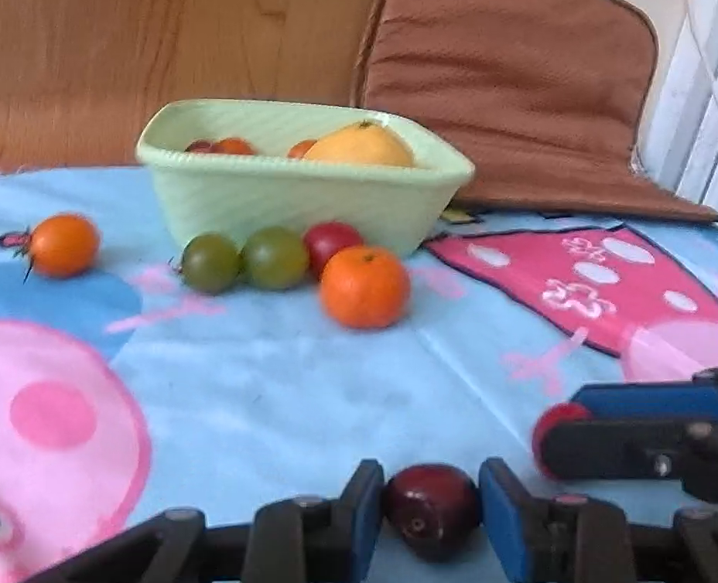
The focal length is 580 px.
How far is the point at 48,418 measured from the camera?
0.17 metres

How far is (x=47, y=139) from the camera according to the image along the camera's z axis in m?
0.41

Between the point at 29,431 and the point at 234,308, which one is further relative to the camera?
the point at 234,308

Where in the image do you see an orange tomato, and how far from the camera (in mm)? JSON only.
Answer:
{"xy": [64, 245], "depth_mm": 241}

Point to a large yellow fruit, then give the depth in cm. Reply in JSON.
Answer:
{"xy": [360, 146], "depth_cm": 29.8}

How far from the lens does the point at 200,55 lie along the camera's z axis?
44.6cm

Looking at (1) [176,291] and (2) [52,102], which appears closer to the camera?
(1) [176,291]

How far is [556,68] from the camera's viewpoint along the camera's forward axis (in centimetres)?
56.0

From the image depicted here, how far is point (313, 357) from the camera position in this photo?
0.738 feet

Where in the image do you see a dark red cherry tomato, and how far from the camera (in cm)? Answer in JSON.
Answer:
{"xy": [432, 511], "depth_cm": 14.0}

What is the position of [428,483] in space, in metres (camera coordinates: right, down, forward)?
(0.017, 0.050, 0.144)

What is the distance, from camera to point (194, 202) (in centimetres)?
26.8

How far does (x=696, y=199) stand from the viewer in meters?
0.66

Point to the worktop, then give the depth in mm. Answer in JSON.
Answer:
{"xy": [287, 382], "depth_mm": 209}

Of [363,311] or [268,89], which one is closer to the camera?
[363,311]

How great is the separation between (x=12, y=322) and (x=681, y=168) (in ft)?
2.52

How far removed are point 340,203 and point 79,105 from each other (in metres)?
0.29

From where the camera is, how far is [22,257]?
0.26m

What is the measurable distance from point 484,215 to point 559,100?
27.0cm

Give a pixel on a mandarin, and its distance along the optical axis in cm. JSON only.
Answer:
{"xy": [364, 285], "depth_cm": 23.4}

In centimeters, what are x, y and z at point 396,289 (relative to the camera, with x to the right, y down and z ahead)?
(1.5, -0.1, 23.9)

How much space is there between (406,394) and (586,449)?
0.08 m
